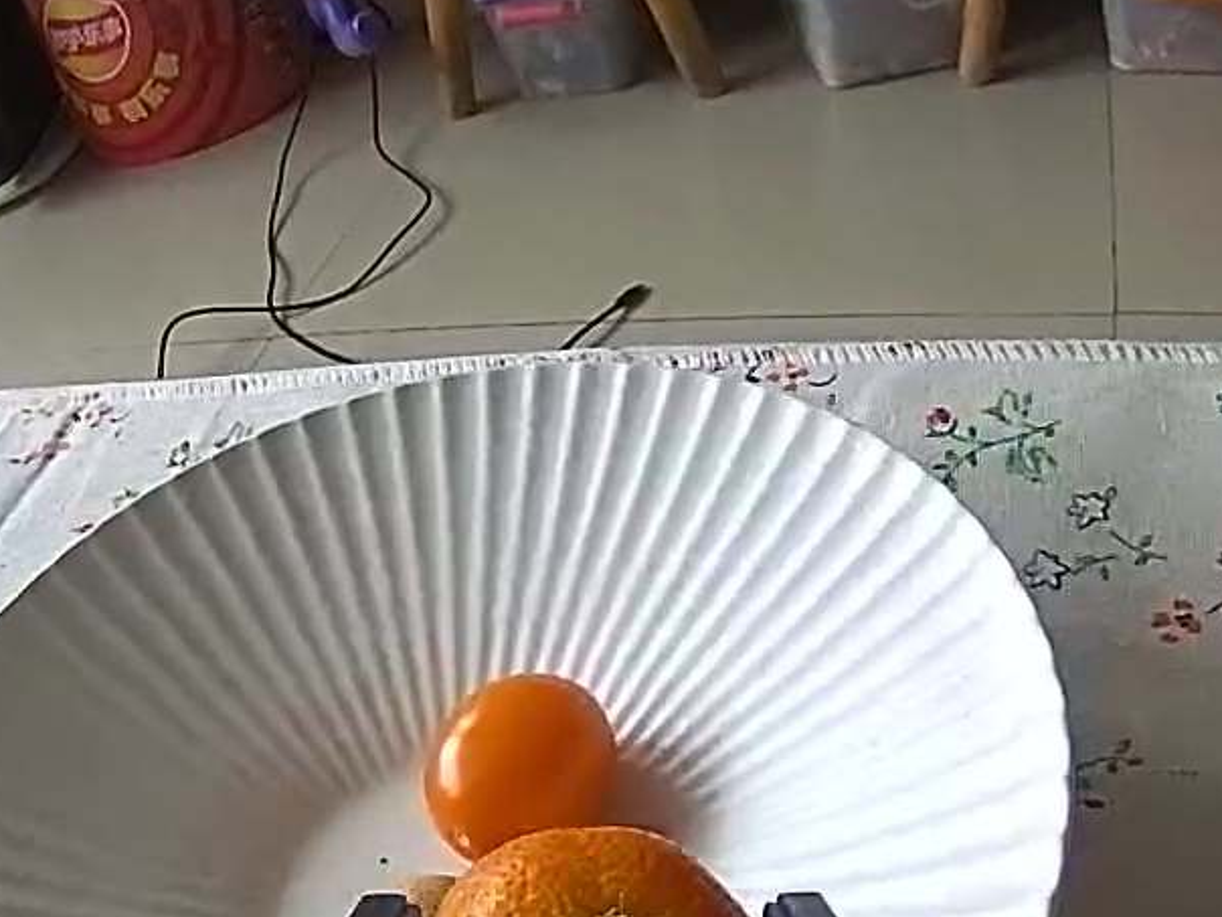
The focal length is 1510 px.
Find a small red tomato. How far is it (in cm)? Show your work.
Position in the image: (516, 762)
Opposite edges: (423, 787), (612, 732)
Span in the image = √((612 − 423)² + (787 − 732)²) = 197 px
Physical span ≈ 3.3 cm
Distance from the camera = focal length × physical span / span in the image = 1510 × 3.3 / 197 = 25.3 cm
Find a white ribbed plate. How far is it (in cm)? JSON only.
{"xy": [168, 772], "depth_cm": 27.7}
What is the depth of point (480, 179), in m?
1.168
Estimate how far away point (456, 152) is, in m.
1.203
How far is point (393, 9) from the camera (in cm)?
121.0
